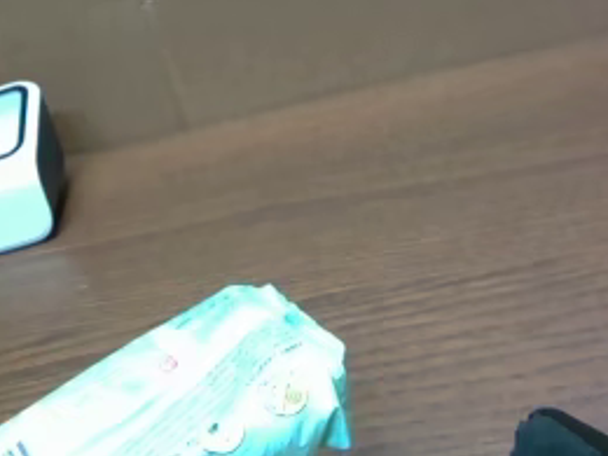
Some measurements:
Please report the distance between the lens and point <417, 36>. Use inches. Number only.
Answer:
23.5
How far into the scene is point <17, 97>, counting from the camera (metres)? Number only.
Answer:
0.559
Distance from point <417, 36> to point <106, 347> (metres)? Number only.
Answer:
0.341
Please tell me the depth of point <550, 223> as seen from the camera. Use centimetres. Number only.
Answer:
42.1
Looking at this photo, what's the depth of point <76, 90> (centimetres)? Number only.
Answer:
62.4
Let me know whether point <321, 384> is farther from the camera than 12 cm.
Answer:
Yes.
